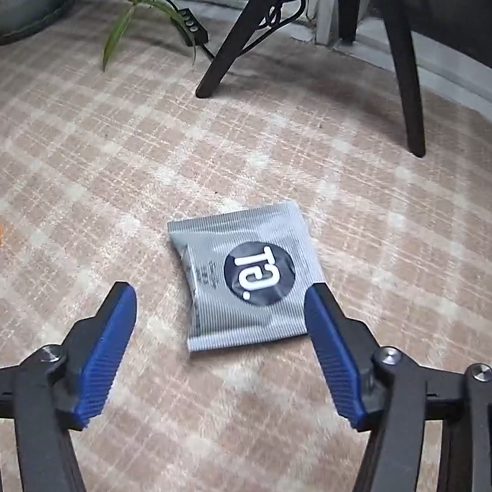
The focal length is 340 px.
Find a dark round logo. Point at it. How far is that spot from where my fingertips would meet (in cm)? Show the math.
Where the fingertips would meet: pixel (220, 294), depth ≈ 12.9 cm
Dark round logo: pixel (258, 271), depth ≈ 17.0 cm
Ahead = object depth - fingertip depth = 17.0 - 12.9 = 4.1 cm
Right of the fingertips ≈ 2.0 cm
Down from the fingertips ≈ -0.1 cm
Total distance = √(ahead² + right² + down²) = √(4.1² + 2.0² + (-0.1)²) = 4.6 cm
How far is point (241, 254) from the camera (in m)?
0.176
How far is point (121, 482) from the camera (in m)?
0.116
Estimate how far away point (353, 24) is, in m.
0.255
